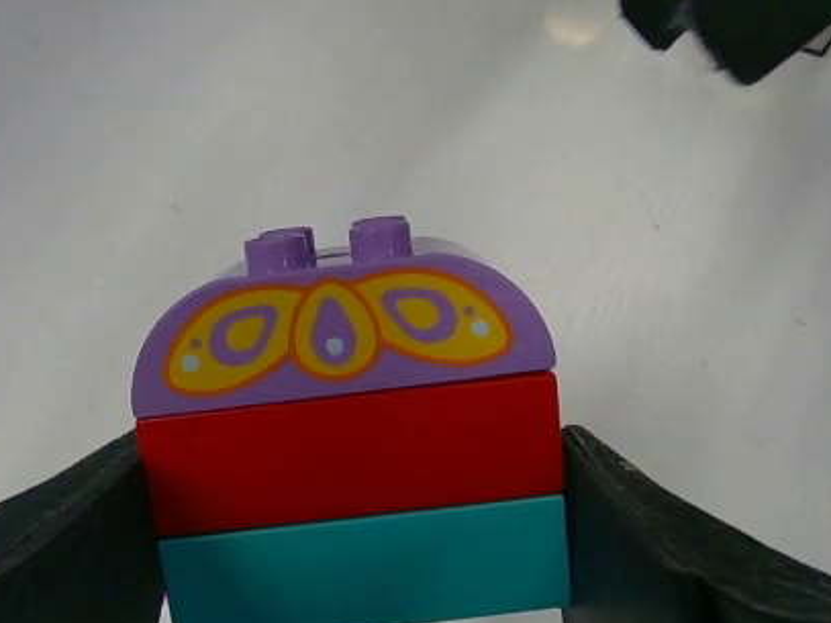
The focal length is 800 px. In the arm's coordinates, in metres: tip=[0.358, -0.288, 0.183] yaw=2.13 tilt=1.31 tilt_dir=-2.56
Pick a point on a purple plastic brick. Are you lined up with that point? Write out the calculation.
Purple plastic brick: pixel (282, 256)
Where the gripper would land if lowered straight down: (360, 442)
Error right in the picture ≈ -0.008 m
Error up in the picture ≈ 0.019 m
Picture right, in the arm's axes = (cos(yaw), sin(yaw)) = (cos(2.13), sin(2.13)) = (-0.531, 0.848)
Picture up, in the arm's axes = (-sin(yaw), cos(yaw)) = (-0.848, -0.531)
Move = error right × picture right + error up × picture up = -0.008 × (-0.531, 0.848) + 0.019 × (-0.848, -0.531) = (-0.012, -0.017) m
New position = tip + move = (0.358, -0.288) + (-0.012, -0.017) = (0.346, -0.305) m
Distance to move = √((-0.012)² + (-0.017)²) = 0.021 m
Lined up (within 0.02 m)? 0.021 ≥ 0.02, so no
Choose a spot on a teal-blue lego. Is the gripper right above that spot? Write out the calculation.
Teal-blue lego: pixel (491, 558)
Where the gripper would land if lowered straight down: (360, 442)
Error right in the picture ≈ 0.023 m
Error up in the picture ≈ -0.025 m
Picture right, in the arm's axes = (cos(yaw), sin(yaw)) = (cos(2.13), sin(2.13)) = (-0.531, 0.848)
Picture up, in the arm's axes = (-sin(yaw), cos(yaw)) = (-0.848, -0.531)
Move = error right × picture right + error up × picture up = 0.023 × (-0.531, 0.848) + (-0.025) × (-0.848, -0.531) = (0.009, 0.033) m
New position = tip + move = (0.358, -0.288) + (0.009, 0.033) = (0.367, -0.255) m
Distance to move = √(0.009² + 0.033²) = 0.034 m
Lined up (within 0.02 m)? 0.034 ≥ 0.02, so no
